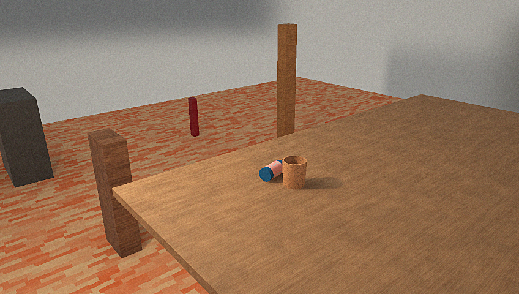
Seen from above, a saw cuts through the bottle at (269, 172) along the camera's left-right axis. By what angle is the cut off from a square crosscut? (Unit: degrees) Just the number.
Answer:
37
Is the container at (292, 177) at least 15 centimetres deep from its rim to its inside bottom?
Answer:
No.
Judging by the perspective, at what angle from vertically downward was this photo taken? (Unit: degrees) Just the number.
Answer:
68
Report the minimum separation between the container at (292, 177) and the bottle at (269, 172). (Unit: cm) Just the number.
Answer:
3
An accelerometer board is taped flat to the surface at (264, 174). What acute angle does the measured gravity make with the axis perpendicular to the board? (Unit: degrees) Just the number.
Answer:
90
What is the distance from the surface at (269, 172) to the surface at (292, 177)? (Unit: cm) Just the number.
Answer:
8
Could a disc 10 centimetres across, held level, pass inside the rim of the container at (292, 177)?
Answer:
No.
